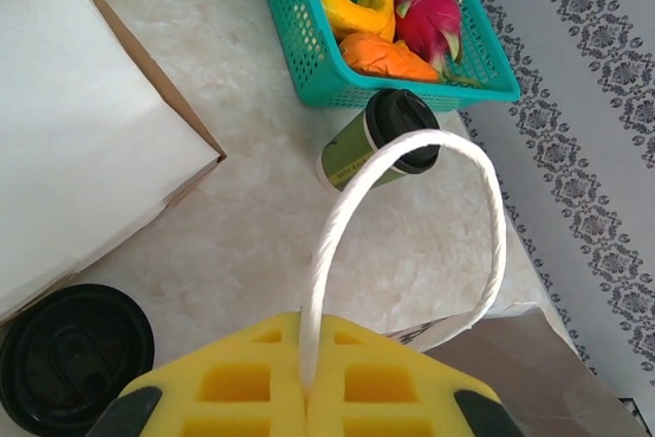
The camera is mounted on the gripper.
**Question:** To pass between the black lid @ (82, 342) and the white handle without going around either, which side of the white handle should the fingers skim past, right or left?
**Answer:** Left

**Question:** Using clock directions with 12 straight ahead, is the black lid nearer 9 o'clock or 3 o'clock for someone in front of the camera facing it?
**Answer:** 3 o'clock

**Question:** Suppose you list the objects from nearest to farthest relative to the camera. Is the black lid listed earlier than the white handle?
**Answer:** No

